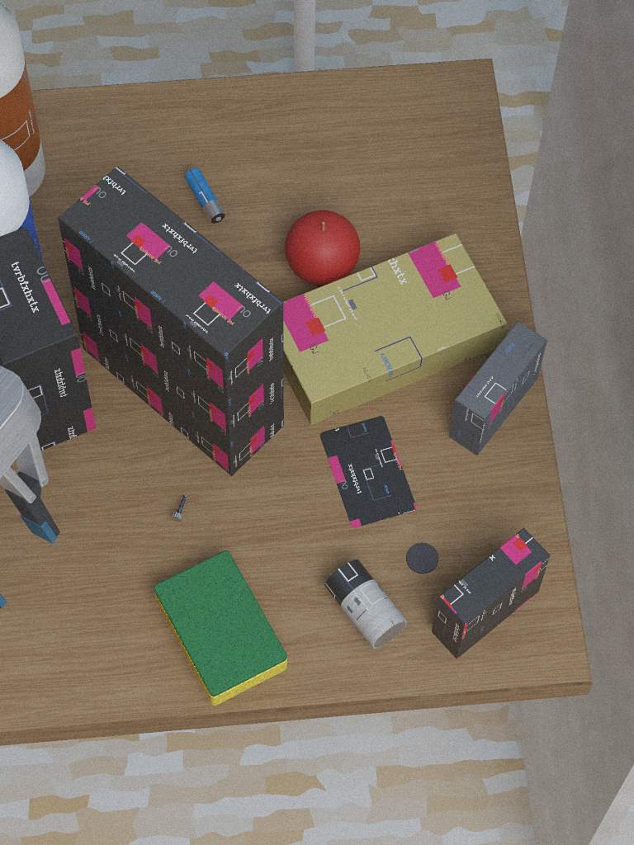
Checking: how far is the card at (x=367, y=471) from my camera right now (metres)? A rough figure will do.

About 1.6 m

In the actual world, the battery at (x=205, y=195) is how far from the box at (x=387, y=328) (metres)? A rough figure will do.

About 0.2 m

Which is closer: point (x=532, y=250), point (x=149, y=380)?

Point (x=149, y=380)

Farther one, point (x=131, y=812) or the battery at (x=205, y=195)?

Point (x=131, y=812)

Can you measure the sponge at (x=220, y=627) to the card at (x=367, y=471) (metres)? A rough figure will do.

About 0.2 m

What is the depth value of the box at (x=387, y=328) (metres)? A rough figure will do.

About 1.6 m

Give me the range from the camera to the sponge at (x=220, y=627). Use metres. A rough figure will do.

About 1.5 m

